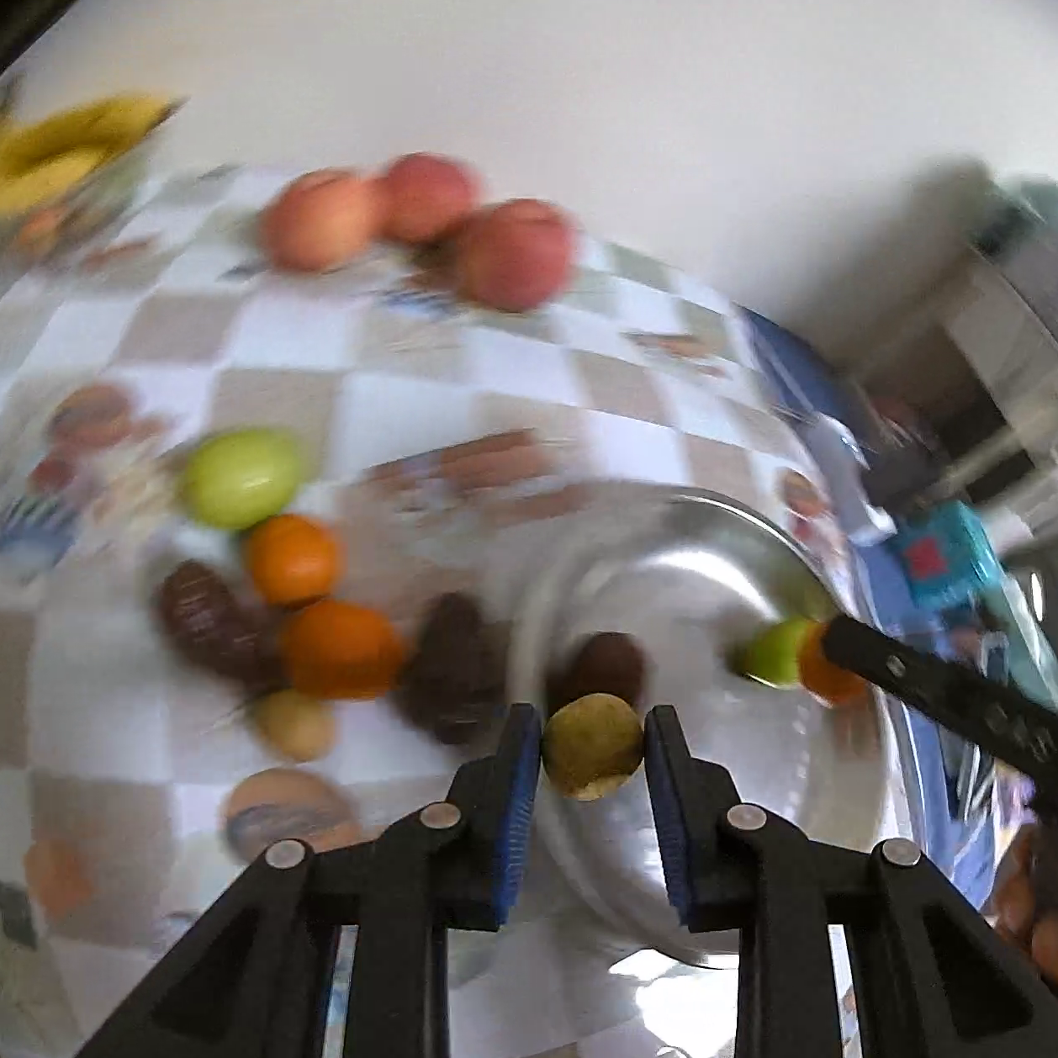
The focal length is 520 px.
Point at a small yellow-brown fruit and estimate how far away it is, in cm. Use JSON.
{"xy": [593, 746], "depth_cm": 11.2}
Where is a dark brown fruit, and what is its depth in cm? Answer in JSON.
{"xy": [600, 670], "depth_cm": 19.9}
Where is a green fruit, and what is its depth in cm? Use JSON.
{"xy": [769, 652], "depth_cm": 25.8}
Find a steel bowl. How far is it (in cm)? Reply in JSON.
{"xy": [687, 536], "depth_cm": 27.2}
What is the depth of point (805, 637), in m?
0.20
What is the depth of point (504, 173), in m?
0.33
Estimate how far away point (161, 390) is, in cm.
16.7
